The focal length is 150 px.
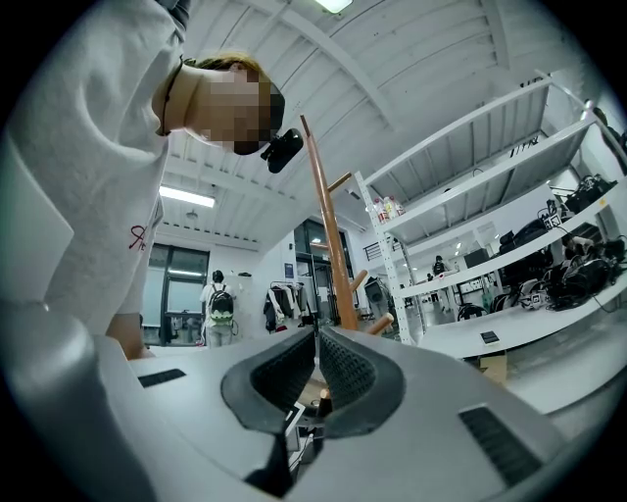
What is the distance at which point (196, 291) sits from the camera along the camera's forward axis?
264.5cm

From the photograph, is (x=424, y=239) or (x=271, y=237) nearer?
(x=424, y=239)

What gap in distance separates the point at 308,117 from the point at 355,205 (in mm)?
4755

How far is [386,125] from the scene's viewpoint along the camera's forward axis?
1.38 m

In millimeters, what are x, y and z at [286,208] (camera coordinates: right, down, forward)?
(-479, -721, 2351)

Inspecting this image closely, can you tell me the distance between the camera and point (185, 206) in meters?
2.06

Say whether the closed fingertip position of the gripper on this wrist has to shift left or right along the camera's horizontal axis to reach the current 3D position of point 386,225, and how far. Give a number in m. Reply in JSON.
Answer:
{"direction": "right", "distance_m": 0.442}

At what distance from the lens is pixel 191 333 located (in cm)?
231.5

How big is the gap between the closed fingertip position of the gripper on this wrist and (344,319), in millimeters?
184

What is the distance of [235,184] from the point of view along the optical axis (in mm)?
1771

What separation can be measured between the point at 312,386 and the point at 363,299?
503.2cm

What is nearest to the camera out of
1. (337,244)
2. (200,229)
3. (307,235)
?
(337,244)

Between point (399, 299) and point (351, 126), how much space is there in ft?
6.14

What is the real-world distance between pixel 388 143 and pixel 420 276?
559.6cm

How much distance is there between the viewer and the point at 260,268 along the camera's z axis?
3587mm

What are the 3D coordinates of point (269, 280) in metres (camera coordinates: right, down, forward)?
(-1.166, 0.735, 3.634)

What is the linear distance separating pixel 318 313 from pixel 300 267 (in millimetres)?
1625

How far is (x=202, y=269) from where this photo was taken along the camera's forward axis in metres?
2.88

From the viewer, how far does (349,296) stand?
27.7 centimetres

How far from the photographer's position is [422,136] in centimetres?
132.4

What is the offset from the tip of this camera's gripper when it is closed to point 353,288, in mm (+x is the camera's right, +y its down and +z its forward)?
(84, 22, 187)

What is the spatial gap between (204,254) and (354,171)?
3543 mm

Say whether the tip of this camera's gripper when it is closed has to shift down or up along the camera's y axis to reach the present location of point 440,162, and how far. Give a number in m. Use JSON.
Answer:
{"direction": "up", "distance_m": 0.741}

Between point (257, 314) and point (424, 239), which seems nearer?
point (424, 239)

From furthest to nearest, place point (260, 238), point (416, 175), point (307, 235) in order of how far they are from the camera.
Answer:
point (307, 235), point (260, 238), point (416, 175)

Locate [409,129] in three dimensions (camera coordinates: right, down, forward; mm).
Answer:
(1108, -1437, 1261)

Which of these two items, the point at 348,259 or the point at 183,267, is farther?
the point at 348,259
